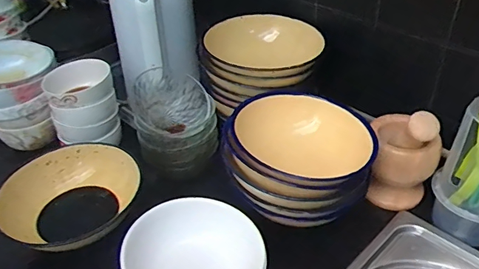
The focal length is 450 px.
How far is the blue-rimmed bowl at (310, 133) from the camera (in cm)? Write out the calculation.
Endpoints: (243, 102), (361, 170)
Physical span ≈ 18.3 cm
Span in pixels = √((361 − 243)² + (170 − 102)²) = 136 px
Depth = focal length × physical span ÷ span in pixels = 450 × 18.3 ÷ 136 = 60.6 cm
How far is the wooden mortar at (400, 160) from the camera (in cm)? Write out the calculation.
Endpoints: (403, 113), (403, 210)
Physical span ≈ 13.7 cm
Span in pixels = 210 − 113 = 97 px
Depth = focal length × physical span ÷ span in pixels = 450 × 13.7 ÷ 97 = 63.6 cm
